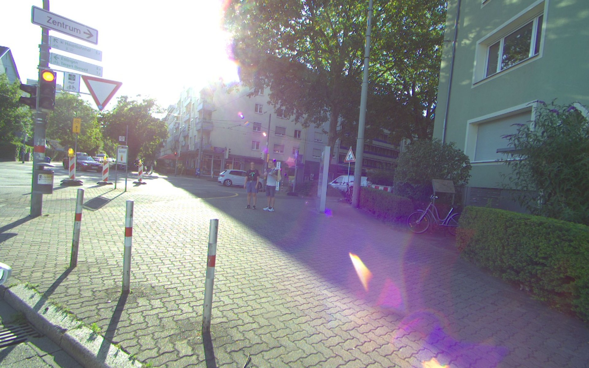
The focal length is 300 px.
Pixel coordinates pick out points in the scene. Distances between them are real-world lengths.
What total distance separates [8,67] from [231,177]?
57.1 metres

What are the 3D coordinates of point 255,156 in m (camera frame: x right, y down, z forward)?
(-6.21, -5.28, 46.39)

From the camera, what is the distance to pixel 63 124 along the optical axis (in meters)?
65.7

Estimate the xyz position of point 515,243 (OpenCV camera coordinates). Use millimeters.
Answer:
(3186, 722, 4396)

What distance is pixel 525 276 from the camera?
4183 millimetres

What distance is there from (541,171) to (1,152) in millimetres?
45780

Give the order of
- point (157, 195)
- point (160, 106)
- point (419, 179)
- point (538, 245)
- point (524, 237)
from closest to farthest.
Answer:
point (538, 245), point (524, 237), point (419, 179), point (157, 195), point (160, 106)

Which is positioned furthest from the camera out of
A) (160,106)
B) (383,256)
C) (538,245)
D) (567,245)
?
(160,106)

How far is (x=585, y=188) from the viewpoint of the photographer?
4570 mm

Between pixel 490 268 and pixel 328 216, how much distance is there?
5.91 m

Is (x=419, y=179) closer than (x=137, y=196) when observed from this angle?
Yes

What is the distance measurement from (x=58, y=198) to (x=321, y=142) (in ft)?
150

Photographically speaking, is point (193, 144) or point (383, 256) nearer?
point (383, 256)

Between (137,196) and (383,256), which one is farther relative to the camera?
(137,196)

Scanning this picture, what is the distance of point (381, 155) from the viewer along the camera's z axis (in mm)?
63170

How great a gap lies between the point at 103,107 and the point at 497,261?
28.0 ft

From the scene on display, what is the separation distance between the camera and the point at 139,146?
42.3 meters

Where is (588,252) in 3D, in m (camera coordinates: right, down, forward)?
(3.23, 0.64, 3.35)

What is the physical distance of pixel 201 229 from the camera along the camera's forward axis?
6.79 meters

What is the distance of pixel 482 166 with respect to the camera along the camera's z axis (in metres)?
10.7

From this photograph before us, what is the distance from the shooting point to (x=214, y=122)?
141 feet

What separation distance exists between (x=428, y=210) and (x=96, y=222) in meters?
8.39

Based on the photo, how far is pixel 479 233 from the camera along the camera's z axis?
17.3 ft
